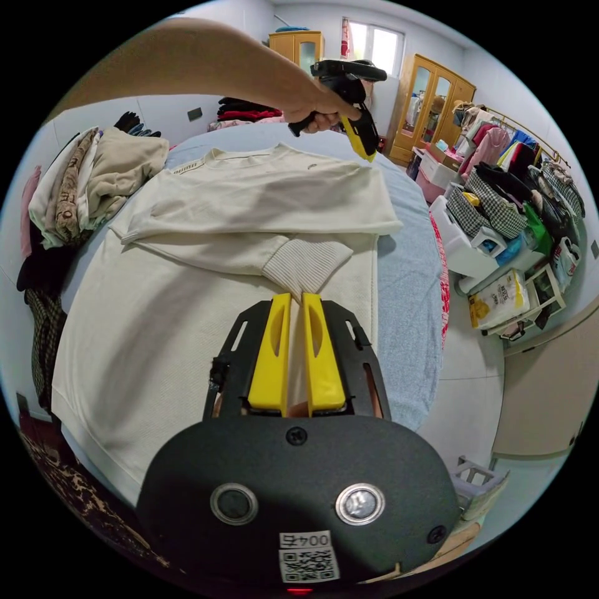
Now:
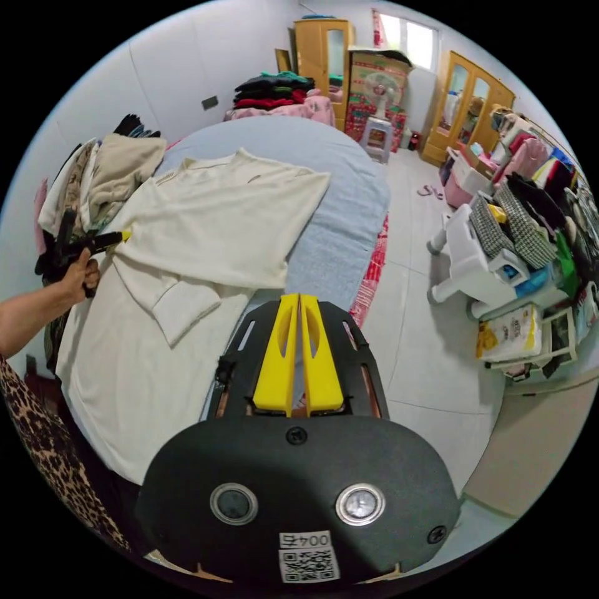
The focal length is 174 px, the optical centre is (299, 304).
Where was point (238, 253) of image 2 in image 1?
[348, 217]
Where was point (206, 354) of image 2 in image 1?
[366, 302]
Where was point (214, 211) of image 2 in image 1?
[291, 186]
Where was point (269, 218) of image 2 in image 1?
[355, 194]
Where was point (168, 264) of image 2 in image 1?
[263, 227]
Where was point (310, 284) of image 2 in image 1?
[412, 240]
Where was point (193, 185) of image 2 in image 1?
[237, 169]
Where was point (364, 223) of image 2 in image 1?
[417, 203]
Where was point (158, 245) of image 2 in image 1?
[228, 214]
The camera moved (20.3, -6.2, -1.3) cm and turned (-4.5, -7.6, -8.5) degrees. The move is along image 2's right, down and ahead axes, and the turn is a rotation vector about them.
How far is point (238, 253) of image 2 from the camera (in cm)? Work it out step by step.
Match in image 1: (348, 217)
Lens distortion: too large to triangulate
Depth by eye ≈ 22.3 cm
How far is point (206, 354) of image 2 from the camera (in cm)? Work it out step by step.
Match in image 1: (366, 302)
Lens distortion: too large to triangulate
Depth by eye ≈ 18.2 cm
